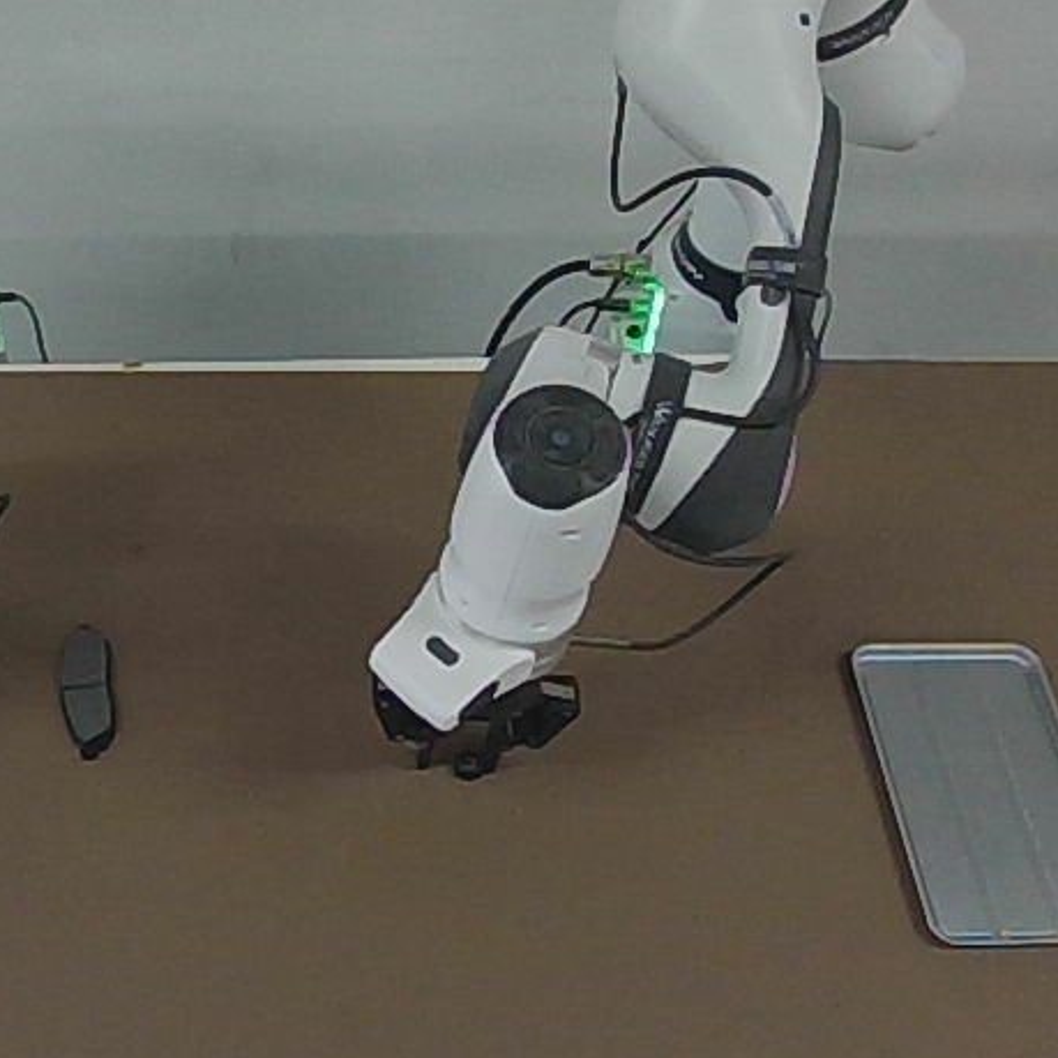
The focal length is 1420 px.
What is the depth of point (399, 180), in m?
1.851
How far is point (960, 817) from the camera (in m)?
0.984
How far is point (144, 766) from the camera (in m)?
1.008
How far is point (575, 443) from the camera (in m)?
0.718
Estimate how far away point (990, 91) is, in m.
1.789
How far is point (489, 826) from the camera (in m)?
0.986
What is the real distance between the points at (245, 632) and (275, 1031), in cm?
31.5
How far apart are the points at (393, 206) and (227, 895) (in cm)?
121.0
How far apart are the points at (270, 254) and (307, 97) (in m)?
0.249
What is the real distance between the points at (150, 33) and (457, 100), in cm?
38.4
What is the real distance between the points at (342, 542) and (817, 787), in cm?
40.3
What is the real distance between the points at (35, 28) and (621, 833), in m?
1.209
